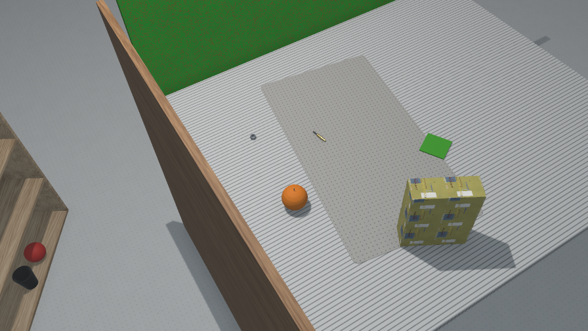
Tell me the distance from the viewpoint to the spot at <394, 201>.
a. 18 cm b. 136 cm c. 69 cm d. 35 cm
Answer: b
How far does the box at pixel <440, 210> lie from the point of view of this shot?
a. 115 cm b. 59 cm
Answer: a
What distance separates the tile at pixel <436, 146> from the camera?
a. 322 cm b. 146 cm
Answer: b
Assess if the spot at <541, 268> is at a larger distance from the camera than the spot at <453, 222>.
a. Yes b. No
Answer: a
Depth to the spot at <557, 245>, please.
a. 499 cm b. 126 cm c. 995 cm d. 251 cm
Answer: b
Tell me how far into the scene the spot at <52, 308> sits, measured from the camera.
a. 357 cm b. 200 cm c. 113 cm
Answer: b
What distance is the spot at <151, 239> from the camera at?
a. 1356 cm b. 401 cm c. 218 cm d. 737 cm
Answer: c
Report the depth value at the spot at <465, 193>.
a. 222 cm b. 111 cm
Answer: b
